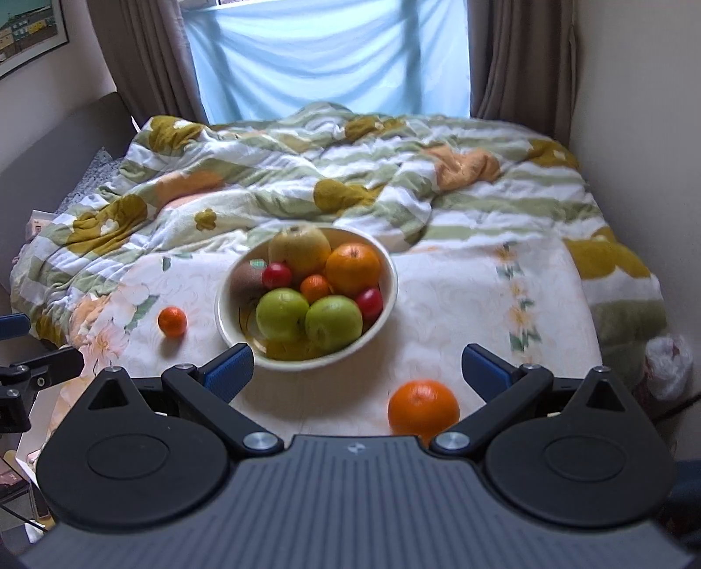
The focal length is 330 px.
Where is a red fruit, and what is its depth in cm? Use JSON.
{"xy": [276, 275], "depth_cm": 32.4}
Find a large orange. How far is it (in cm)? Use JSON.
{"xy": [351, 269], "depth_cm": 33.1}
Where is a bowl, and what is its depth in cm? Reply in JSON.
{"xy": [235, 309], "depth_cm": 35.1}
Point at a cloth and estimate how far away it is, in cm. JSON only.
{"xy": [266, 60], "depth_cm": 128.0}
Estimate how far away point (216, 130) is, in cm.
125.2
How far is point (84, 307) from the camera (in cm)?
66.0
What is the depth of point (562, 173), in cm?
79.3
